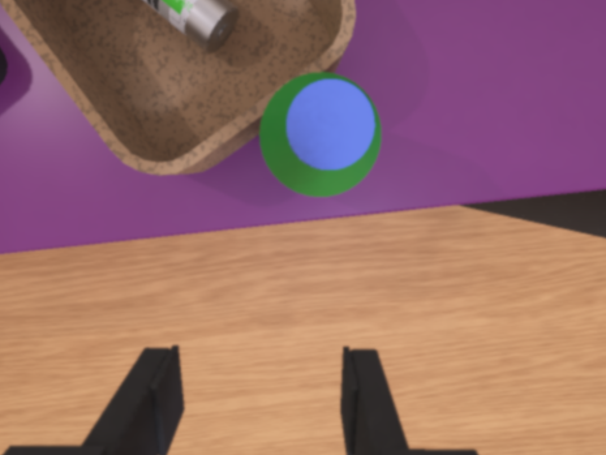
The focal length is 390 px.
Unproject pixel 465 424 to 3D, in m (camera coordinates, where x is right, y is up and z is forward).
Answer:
(0.406, -0.494, 0.989)

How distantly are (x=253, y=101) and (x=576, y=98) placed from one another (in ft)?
0.741

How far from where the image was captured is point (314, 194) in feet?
0.583

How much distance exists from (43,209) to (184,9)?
0.170 meters

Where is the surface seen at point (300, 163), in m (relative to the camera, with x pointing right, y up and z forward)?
(-0.002, 0.026, 0.155)

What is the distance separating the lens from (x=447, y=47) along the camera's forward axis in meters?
0.268

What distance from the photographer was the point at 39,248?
0.279 metres

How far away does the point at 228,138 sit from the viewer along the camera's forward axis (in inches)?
8.30

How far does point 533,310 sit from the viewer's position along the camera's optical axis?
0.949 meters

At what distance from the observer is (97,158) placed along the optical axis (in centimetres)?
27.0

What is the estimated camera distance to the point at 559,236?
3.027 feet

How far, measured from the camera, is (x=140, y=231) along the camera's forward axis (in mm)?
279

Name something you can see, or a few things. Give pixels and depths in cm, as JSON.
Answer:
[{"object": "bin", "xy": [147, 56], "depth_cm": 25.9}, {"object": "bottle", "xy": [319, 134], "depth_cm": 13.3}]
